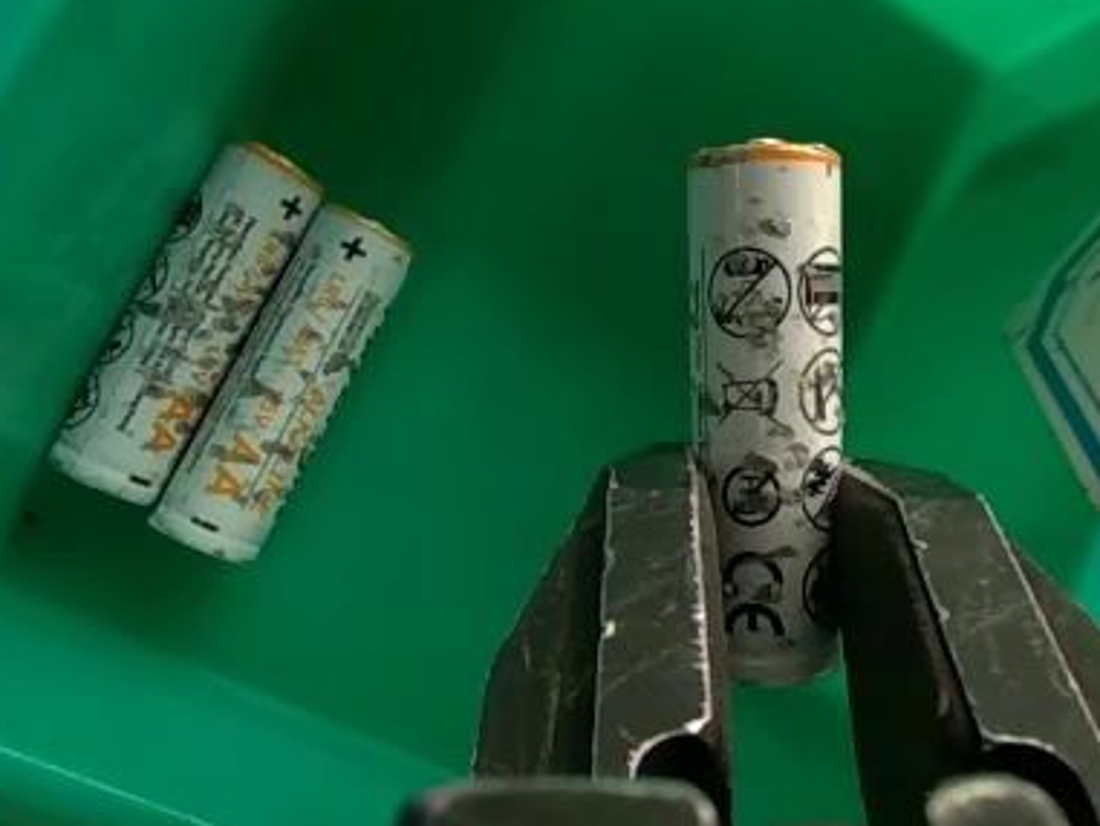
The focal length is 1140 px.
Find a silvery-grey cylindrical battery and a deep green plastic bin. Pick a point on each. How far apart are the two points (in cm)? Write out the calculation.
Silvery-grey cylindrical battery: pixel (769, 408), depth ≈ 9.7 cm
Deep green plastic bin: pixel (495, 33), depth ≈ 17.9 cm
Offset across the image ≈ 7.3 cm
Depth offset = 17.9 − 9.7 = 8.2 cm
Straight-line distance = √(offset across the image² + depth offset²) = √(7.3² + 8.2²) = 11.0 cm
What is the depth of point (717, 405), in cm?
9.8
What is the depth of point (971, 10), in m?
0.19
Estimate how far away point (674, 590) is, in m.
0.07
